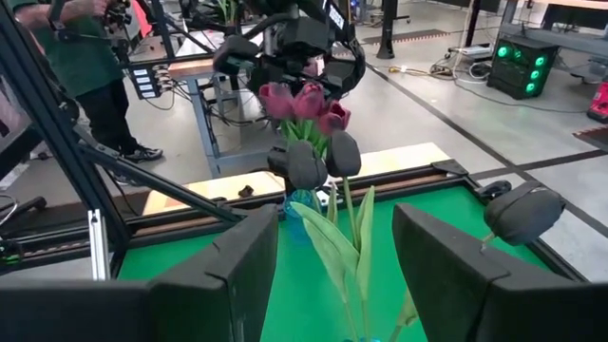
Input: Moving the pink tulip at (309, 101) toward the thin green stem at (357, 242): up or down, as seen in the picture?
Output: down
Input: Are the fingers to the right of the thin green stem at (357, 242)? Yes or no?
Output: no
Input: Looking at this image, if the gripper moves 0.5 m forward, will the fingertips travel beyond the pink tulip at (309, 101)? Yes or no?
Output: yes
